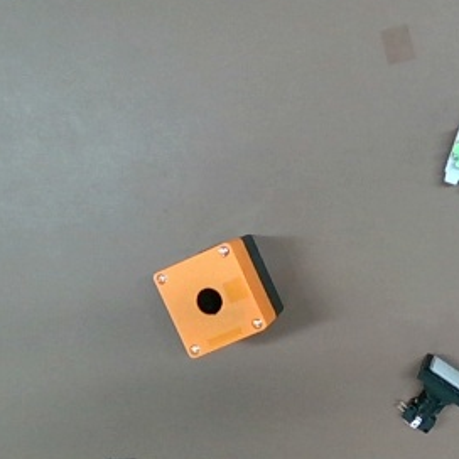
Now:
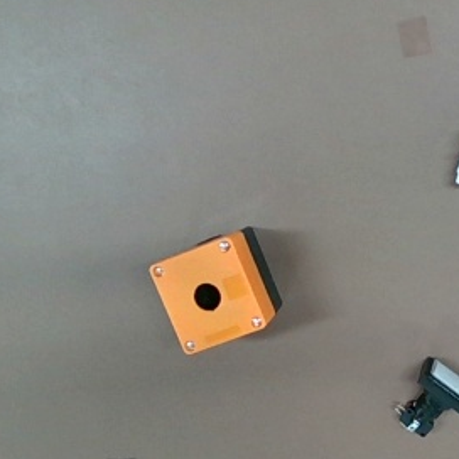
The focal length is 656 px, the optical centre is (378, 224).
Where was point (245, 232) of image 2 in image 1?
[244, 239]
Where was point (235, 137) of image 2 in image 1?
[232, 149]
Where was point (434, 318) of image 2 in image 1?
[431, 315]
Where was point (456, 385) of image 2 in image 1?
[456, 380]
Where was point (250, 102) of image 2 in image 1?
[245, 114]
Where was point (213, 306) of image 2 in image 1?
[215, 310]
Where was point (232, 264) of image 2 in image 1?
[231, 268]
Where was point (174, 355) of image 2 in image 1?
[180, 359]
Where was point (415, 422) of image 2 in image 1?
[418, 419]
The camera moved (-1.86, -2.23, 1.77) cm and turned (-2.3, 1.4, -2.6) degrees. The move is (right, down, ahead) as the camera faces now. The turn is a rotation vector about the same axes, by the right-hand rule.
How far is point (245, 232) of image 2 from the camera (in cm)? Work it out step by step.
In image 1: (244, 239)
Lens distortion: small
With the camera's turn undone = (244, 239) rotated by (2.3, -1.4, 2.6) degrees = (227, 206)
Disparity in y = 206 - 232 = -26 px
Pixels from centre = 206 - 224 = -18 px
Depth = (focal length * move down - pixels from centre * move ahead) / disparity = (656 * (-2.23) - (-18) * 1.77) / (-26) = (-1462.88 - (-31.86)) / (-26) = -1431.02 / (-26) = 55.0 cm
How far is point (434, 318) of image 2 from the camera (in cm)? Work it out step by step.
In image 1: (431, 315)
Lens distortion: small
With the camera's turn undone = (431, 315) rotated by (2.3, -1.4, 2.6) degrees = (411, 290)
Disparity in y = 290 - 318 = -28 px
Pixels from centre = 290 - 224 = 66 px
Depth = (focal length * move down - pixels from centre * move ahead) / disparity = (656 * (-2.23) - 66 * 1.77) / (-28) = (-1462.88 - 116.82) / (-28) = -1579.7 / (-28) = 56.4 cm
